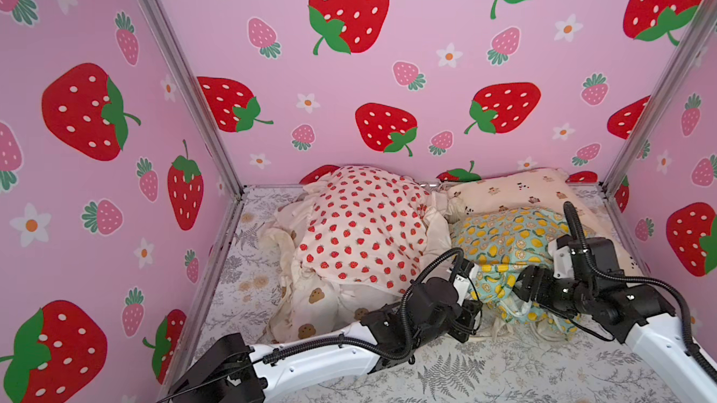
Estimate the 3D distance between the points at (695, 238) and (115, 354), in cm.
123.8
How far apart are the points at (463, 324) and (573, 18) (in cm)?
73.0
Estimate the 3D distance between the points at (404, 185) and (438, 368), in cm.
48.3
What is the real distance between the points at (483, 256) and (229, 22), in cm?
77.7
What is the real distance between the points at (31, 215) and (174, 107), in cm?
46.5
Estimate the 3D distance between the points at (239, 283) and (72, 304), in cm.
39.3
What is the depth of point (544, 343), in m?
0.918
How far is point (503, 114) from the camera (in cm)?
109.4
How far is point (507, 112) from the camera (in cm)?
108.5
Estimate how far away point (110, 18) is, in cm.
75.8
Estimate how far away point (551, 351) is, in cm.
90.5
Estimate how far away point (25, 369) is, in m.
0.581
